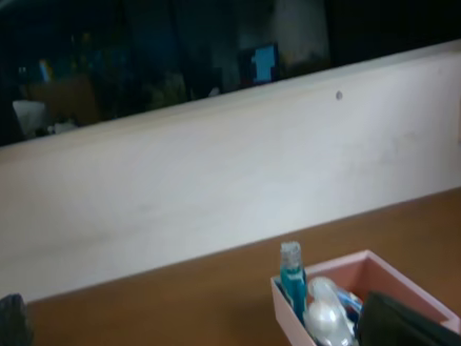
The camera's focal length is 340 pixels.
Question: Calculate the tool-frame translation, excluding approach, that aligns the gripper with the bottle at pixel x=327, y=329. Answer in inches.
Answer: Go 6.8 in to the right and 11.4 in down.

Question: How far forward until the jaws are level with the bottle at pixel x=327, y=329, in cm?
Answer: 25.1 cm along the approach axis.

